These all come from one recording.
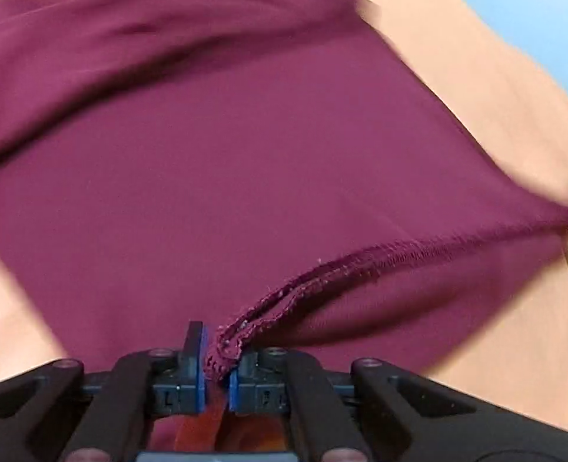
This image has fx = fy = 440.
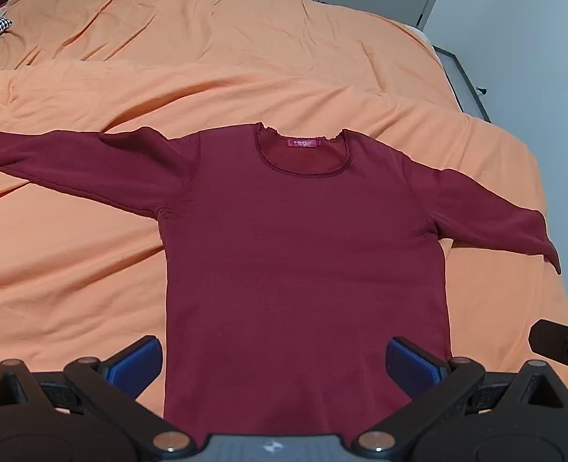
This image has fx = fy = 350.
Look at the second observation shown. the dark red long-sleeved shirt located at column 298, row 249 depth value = 48.6 cm
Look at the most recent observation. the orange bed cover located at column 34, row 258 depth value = 39.0 cm
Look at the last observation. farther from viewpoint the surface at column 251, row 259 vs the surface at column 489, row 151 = The surface at column 489, row 151
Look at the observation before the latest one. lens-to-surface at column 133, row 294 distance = 21.3 cm
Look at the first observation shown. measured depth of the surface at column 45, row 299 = 20.2 cm
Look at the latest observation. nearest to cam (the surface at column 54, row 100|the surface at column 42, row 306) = The surface at column 42, row 306
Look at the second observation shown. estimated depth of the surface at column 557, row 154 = 145.9 cm
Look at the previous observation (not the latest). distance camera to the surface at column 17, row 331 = 18.8 cm
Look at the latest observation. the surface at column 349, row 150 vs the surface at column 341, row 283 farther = The surface at column 349, row 150
